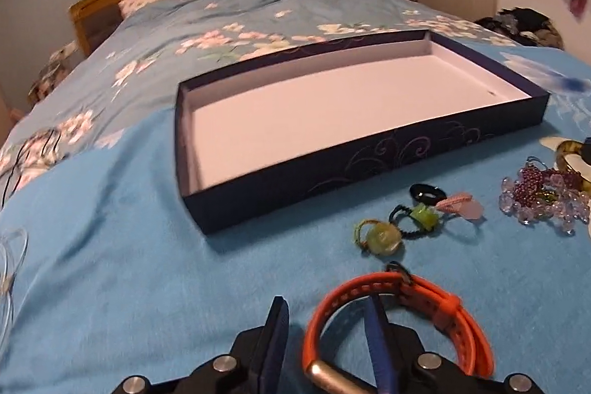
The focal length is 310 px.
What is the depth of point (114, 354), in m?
0.122
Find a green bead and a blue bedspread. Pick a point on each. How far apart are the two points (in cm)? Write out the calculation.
Green bead: pixel (383, 239), depth: about 15.2 cm
Blue bedspread: pixel (580, 320), depth: about 11.3 cm
Difference across the image: about 11.2 cm
Depth difference = 15.2 - 11.3 = 3.9 cm
Total distance = sqrt(difference across the image^2 + depth difference^2) = sqrt(11.2^2 + 3.9^2) = 11.9 cm
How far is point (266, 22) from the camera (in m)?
0.806
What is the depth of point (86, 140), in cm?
49.3
